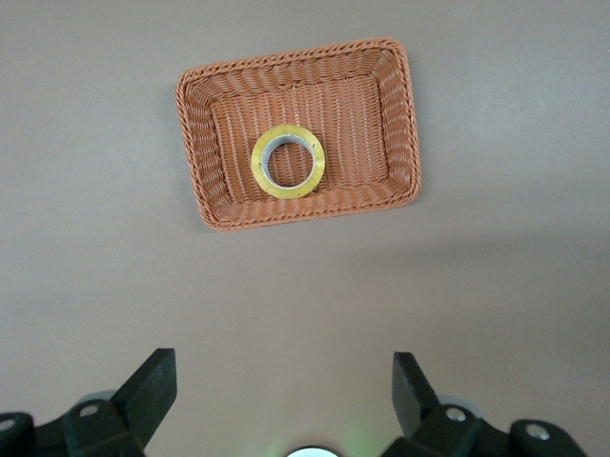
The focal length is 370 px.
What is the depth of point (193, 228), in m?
0.643
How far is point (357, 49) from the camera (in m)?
0.528
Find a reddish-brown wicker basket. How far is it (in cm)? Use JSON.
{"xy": [348, 92], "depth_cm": 59.3}
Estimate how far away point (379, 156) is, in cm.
60.9
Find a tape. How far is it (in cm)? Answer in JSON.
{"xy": [282, 133], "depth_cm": 55.4}
